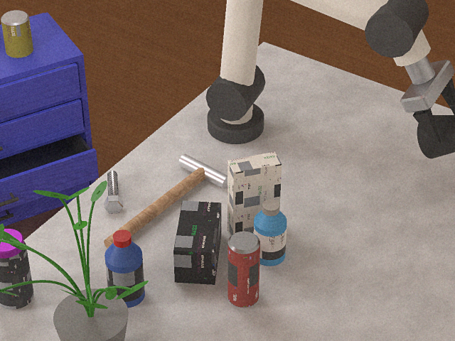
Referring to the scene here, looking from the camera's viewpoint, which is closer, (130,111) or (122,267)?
(122,267)

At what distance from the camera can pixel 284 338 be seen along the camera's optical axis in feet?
5.83

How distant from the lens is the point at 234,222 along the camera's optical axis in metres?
1.93

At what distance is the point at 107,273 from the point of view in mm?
1801

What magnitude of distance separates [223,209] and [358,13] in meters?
0.44

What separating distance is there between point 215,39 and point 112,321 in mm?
2567

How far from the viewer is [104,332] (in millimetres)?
1649

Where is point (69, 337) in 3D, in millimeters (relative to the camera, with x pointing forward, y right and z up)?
(1640, -240, -254)

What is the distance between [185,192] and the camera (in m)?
2.04

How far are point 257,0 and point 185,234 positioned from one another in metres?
0.46

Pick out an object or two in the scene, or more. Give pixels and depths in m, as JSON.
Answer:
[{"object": "box", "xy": [251, 188], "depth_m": 1.887}]

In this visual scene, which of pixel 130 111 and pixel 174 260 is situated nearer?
pixel 174 260

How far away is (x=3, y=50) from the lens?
2937 mm

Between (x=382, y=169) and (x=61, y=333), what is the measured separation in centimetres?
77.3

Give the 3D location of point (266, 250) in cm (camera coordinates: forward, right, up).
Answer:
(188.7, 6.8, -14.0)

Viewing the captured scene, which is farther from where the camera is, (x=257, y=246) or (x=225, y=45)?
(x=225, y=45)

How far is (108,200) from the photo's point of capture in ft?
6.56

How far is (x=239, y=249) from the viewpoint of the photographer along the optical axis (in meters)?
1.75
